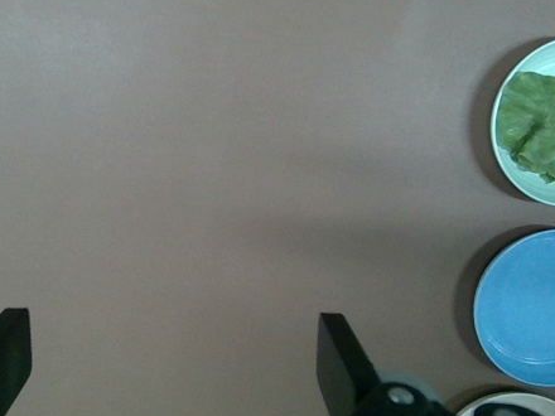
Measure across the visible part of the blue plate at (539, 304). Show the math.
True size ≈ 19.2 cm
Edges: (539, 232), (539, 385)
Size in pixels = 385 − 232 = 153 px
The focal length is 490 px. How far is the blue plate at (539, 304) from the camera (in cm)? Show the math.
Depth = focal length × true size / size in pixels = 490 × 19.2 / 153 = 61.5 cm
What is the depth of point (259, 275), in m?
0.60
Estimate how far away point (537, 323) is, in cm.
59.9
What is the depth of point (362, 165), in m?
0.58
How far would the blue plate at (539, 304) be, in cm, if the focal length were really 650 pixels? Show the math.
Depth = focal length × true size / size in pixels = 650 × 19.2 / 153 = 81.6 cm
